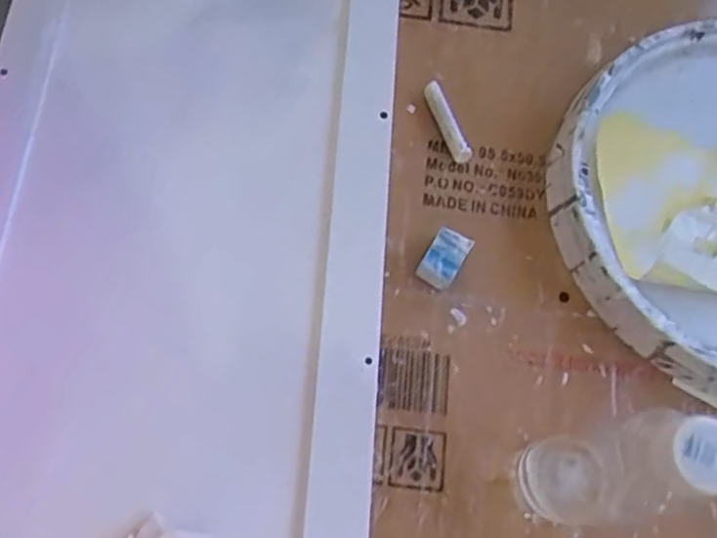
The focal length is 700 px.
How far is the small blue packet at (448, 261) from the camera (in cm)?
49.1
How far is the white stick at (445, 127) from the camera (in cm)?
53.2
